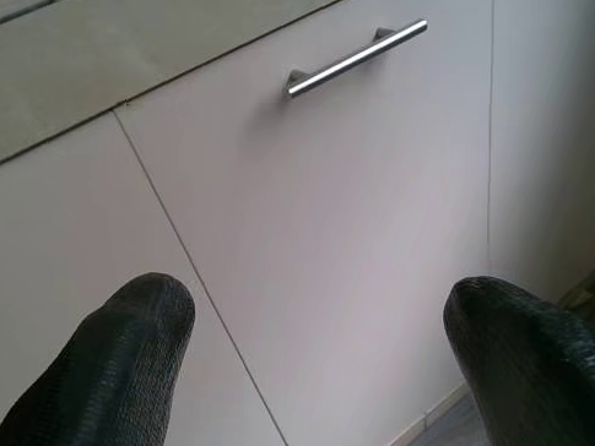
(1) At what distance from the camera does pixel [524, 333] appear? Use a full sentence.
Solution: Pixel [524, 333] is at a depth of 2.9 in.
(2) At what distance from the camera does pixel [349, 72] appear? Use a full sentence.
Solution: Pixel [349, 72] is at a depth of 17.3 in.
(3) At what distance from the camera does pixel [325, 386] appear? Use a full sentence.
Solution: Pixel [325, 386] is at a depth of 25.4 in.
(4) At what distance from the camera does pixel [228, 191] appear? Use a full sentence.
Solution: Pixel [228, 191] is at a depth of 16.8 in.
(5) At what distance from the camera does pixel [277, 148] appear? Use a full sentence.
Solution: Pixel [277, 148] is at a depth of 17.1 in.
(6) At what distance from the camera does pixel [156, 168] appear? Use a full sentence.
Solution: Pixel [156, 168] is at a depth of 15.0 in.
